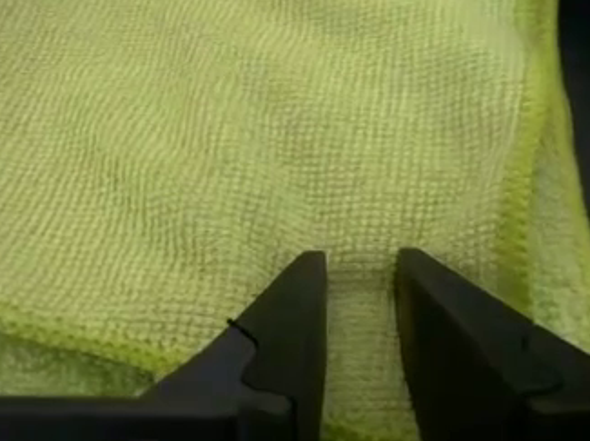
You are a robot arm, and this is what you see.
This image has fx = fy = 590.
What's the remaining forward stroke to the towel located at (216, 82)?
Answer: 0.035 metres
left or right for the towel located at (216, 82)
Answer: Left
